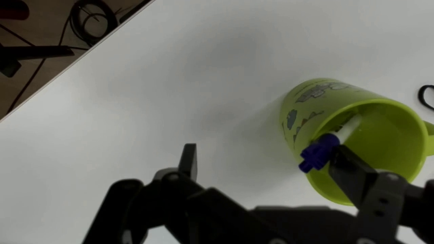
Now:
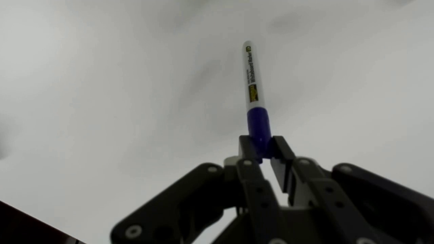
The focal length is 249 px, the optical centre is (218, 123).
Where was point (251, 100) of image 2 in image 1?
moved
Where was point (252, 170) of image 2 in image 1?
on the gripper
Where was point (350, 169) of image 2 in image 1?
on the gripper
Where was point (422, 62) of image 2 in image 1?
out of view
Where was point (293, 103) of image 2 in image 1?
out of view
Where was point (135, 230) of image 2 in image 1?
on the gripper
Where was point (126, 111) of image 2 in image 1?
out of view
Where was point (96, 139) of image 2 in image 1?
out of view
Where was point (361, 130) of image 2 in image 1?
out of view
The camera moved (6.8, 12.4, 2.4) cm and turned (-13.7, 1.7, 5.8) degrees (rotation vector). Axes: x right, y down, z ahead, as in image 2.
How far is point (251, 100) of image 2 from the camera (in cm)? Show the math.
Same point in image 1: it moved, so can't triangulate
Depth ≈ 19.1 cm
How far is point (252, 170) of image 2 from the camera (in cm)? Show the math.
Same point in image 1: it moves with the camera, so can't triangulate
Depth ≈ 12.1 cm
